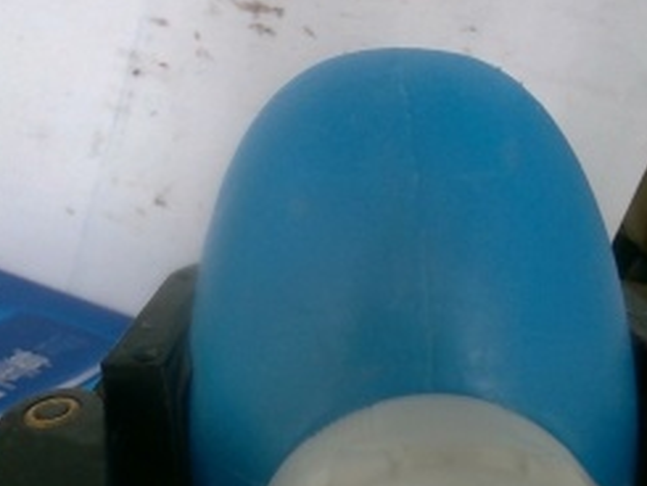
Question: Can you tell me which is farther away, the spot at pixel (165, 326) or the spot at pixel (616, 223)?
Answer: the spot at pixel (616, 223)

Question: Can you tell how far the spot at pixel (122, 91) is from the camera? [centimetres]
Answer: 34.2 cm

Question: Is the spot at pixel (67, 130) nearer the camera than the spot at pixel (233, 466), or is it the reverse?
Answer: the spot at pixel (233, 466)

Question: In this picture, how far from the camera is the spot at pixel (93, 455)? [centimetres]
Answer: 6.3 cm

